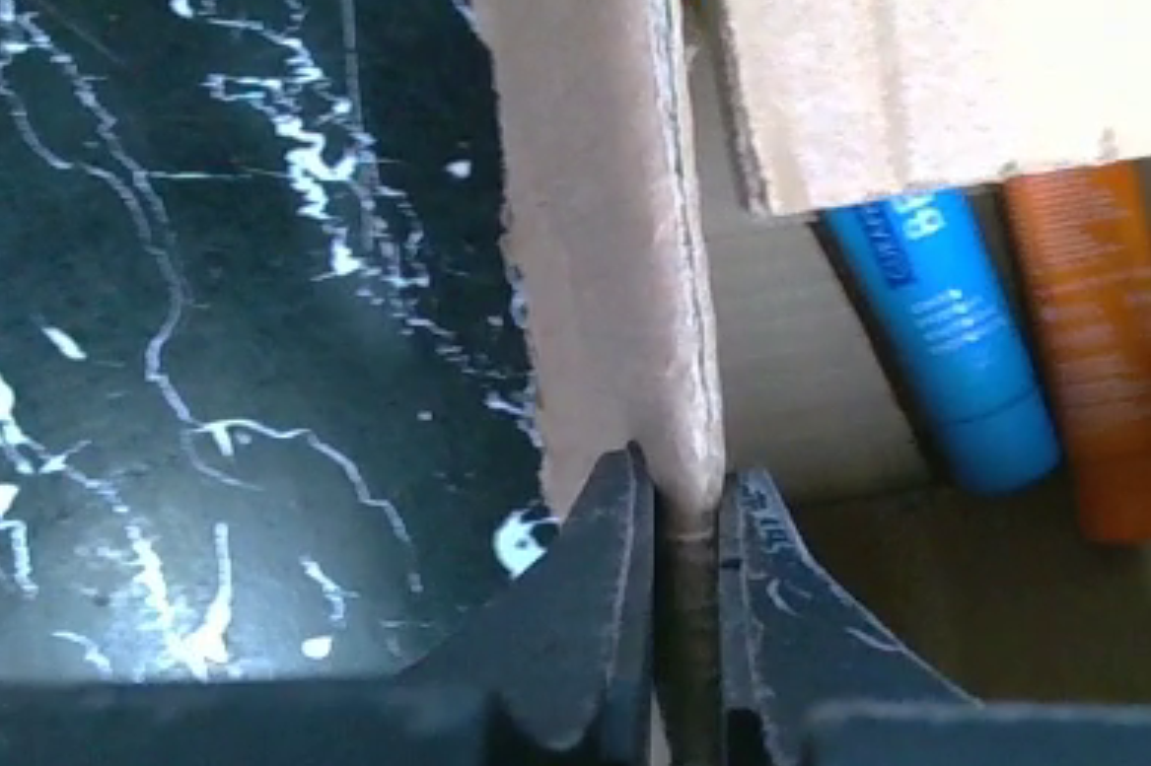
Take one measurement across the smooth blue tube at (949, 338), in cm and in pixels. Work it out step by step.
True size ≈ 3.1 cm
Opposite edges: (899, 363), (1010, 308)
Apparent size = √((1010 − 899)² + (363 − 308)²) = 124 px
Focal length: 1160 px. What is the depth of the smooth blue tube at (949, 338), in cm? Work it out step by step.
Distance from the camera = focal length × true size / apparent size = 1160 × 3.1 / 124 = 29.0 cm
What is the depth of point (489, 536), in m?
0.300
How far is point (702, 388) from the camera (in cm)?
12.4
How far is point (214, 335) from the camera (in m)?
0.281
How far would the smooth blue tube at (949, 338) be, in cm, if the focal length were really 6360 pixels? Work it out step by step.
Distance from the camera = focal length × true size / apparent size = 6360 × 3.1 / 124 = 159.0 cm
